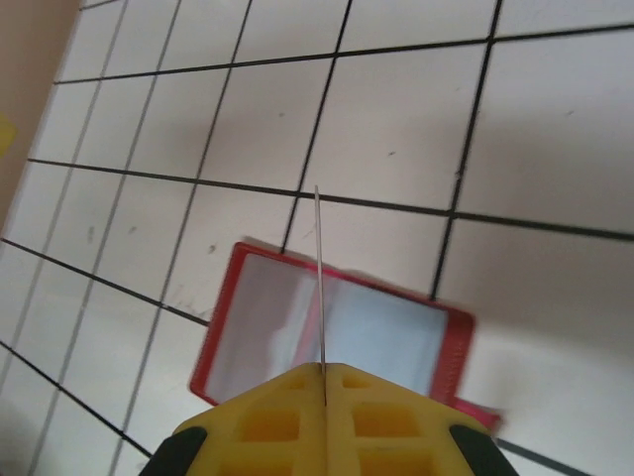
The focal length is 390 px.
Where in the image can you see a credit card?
(320, 268)

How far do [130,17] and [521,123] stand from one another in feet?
1.388

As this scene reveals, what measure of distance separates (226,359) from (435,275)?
0.146 metres

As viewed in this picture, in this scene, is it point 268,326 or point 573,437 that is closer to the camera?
point 573,437

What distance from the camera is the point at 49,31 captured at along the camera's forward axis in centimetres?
50.9

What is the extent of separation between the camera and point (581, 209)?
0.176m

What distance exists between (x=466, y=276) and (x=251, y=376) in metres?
0.143

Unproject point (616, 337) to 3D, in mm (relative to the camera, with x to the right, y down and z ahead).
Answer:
(124, 39, 160)

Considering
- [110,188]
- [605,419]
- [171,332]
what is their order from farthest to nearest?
1. [110,188]
2. [171,332]
3. [605,419]

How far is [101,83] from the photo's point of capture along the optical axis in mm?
422

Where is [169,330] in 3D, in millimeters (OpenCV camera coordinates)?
(-109, 66, 290)

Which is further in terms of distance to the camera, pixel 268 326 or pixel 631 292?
pixel 268 326

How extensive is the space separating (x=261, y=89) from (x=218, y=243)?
0.120 meters

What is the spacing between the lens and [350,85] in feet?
0.836

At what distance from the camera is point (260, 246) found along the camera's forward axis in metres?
0.264

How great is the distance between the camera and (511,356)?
17.7 centimetres

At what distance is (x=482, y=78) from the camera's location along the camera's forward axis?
211mm

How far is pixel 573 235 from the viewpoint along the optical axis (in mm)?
175
